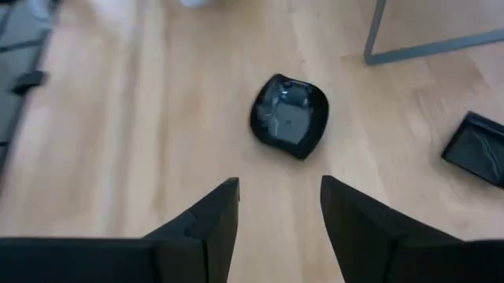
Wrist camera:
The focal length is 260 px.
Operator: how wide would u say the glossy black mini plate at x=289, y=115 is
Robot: 3.3 inches
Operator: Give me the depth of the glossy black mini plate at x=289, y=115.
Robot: 11.2 inches
